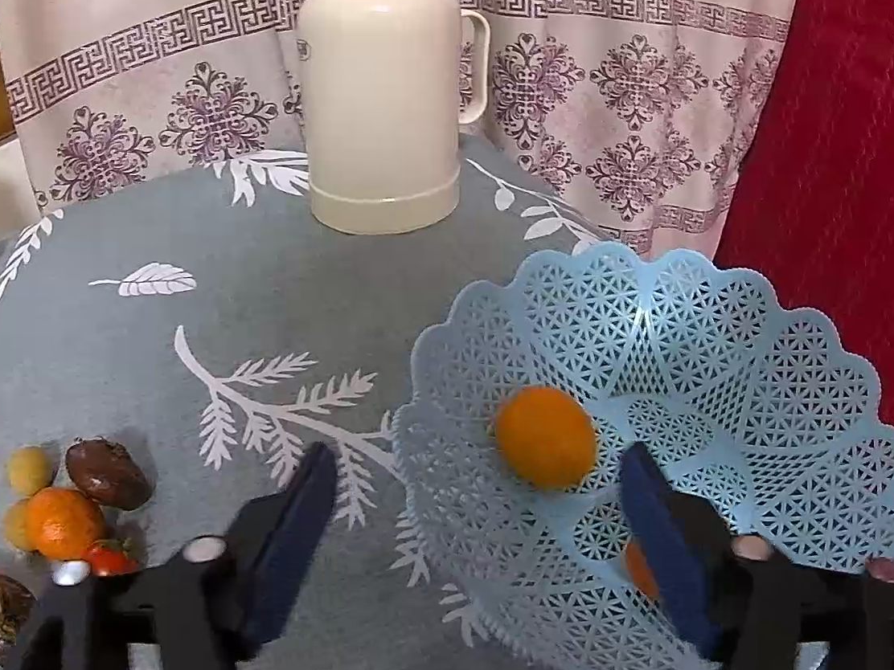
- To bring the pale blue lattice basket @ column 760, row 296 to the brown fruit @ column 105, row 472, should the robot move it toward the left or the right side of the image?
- left
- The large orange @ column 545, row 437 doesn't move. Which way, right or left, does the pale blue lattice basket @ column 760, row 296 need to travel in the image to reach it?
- left
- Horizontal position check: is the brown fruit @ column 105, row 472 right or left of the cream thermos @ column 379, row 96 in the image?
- left
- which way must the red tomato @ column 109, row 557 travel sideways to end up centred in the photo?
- right
